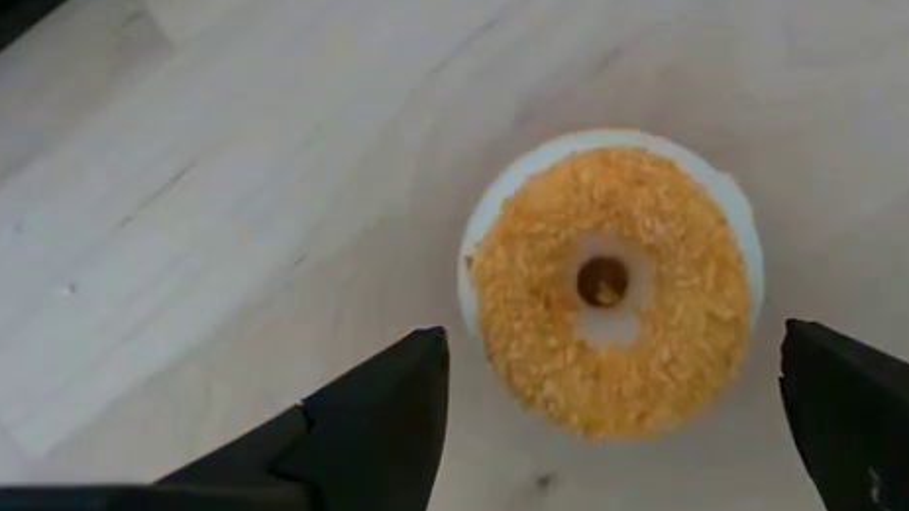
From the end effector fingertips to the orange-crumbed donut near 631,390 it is 0.4 in.
